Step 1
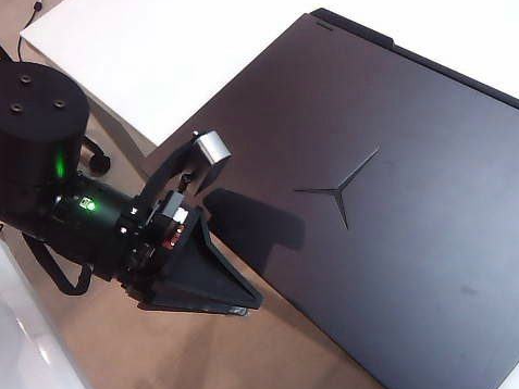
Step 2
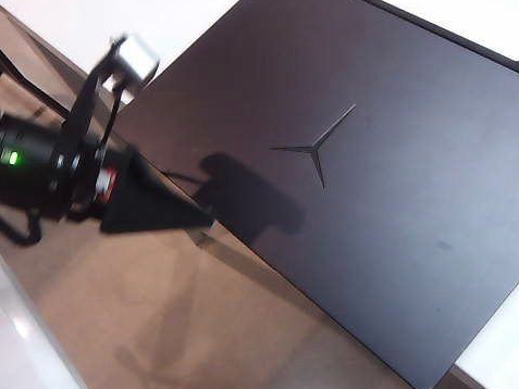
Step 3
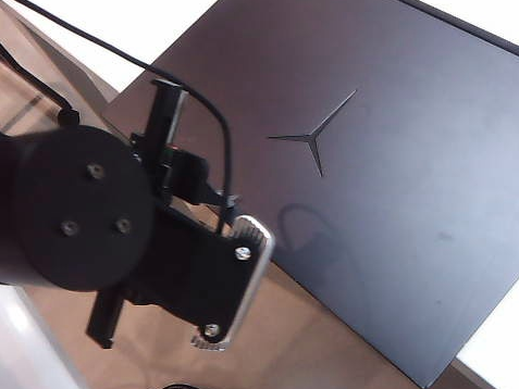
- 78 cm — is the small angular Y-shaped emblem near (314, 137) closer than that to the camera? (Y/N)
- Y.
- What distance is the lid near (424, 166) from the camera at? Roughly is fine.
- The lid near (424, 166) has a depth from the camera of 36 cm.
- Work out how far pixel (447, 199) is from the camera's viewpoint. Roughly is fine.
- The distance between the lens and pixel (447, 199) is 34 cm.
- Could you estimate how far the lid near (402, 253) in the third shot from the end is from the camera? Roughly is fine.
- The distance from the camera to the lid near (402, 253) in the third shot from the end is 37 cm.
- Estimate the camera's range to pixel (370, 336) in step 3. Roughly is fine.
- Measured from the camera, pixel (370, 336) in step 3 is 32 cm away.
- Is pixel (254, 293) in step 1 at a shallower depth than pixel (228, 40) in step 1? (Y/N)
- Y.
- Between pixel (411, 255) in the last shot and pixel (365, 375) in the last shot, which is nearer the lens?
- Between pixel (411, 255) in the last shot and pixel (365, 375) in the last shot, the nearer to the camera turns out to be pixel (411, 255) in the last shot.
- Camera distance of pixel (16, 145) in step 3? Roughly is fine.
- The distance between the lens and pixel (16, 145) in step 3 is 18 cm.
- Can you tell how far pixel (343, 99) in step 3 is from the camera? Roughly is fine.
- Relative to the camera, pixel (343, 99) in step 3 sits at a depth of 40 cm.
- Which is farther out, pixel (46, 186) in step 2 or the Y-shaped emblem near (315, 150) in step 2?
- Checking pixel (46, 186) in step 2 against the Y-shaped emblem near (315, 150) in step 2, the farther from the camera turns out to be the Y-shaped emblem near (315, 150) in step 2.
